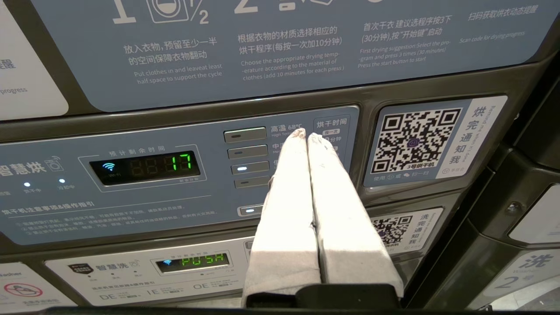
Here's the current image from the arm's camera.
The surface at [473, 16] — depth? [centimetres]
I'd say 19.6cm.
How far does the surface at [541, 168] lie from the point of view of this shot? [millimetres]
Roughly 352mm from the viewpoint.
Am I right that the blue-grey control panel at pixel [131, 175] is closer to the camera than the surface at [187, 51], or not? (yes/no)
No.
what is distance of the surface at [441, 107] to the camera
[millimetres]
It's about 244mm away.
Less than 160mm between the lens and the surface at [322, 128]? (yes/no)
No.
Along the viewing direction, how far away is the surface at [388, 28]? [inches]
It's roughly 7.5in from the lens.
